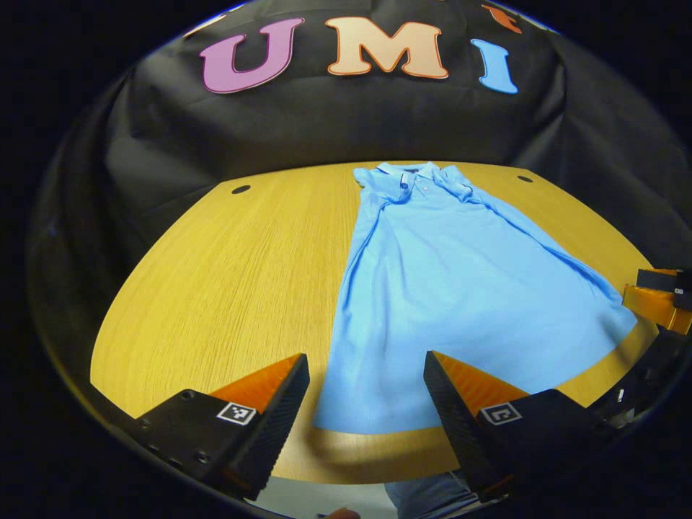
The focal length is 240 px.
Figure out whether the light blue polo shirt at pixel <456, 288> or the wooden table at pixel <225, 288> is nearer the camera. the light blue polo shirt
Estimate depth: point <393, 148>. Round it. 23 inches
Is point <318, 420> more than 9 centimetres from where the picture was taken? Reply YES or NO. YES
